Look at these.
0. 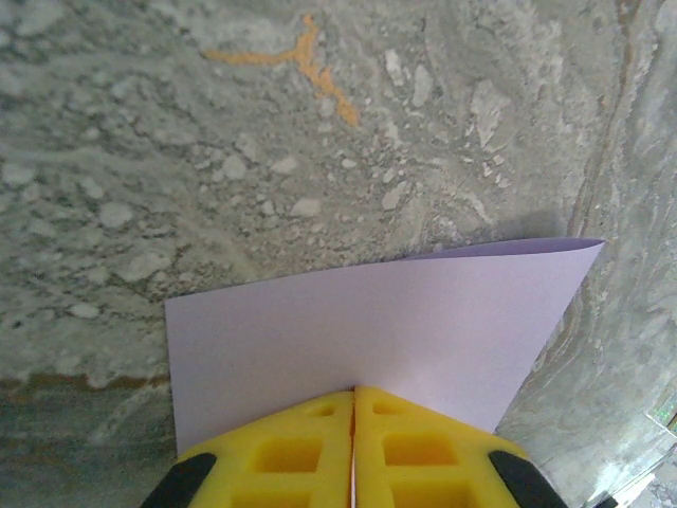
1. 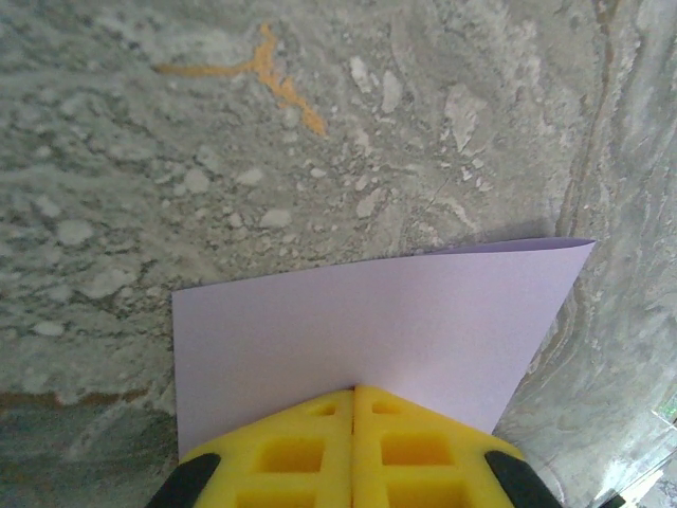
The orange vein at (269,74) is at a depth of two inches.
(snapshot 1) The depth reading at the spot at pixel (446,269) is three inches.
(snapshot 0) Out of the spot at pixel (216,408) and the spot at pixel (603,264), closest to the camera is the spot at pixel (216,408).
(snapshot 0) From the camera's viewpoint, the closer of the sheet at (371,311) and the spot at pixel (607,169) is the sheet at (371,311).
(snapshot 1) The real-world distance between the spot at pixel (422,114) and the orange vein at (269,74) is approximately one inch.
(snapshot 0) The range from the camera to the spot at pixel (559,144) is three inches.
